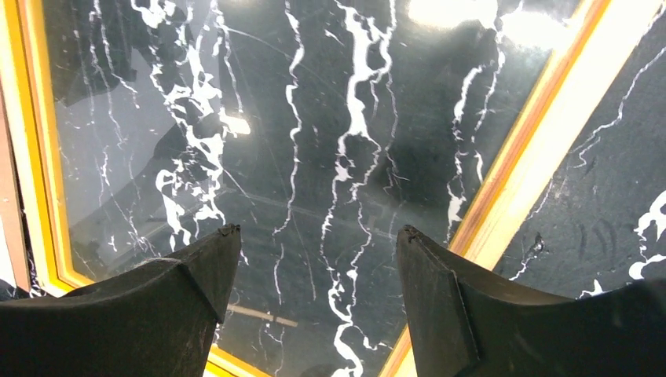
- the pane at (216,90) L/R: left
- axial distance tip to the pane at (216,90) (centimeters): 9.6
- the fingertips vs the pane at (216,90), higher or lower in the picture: lower
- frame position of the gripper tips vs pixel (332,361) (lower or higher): higher
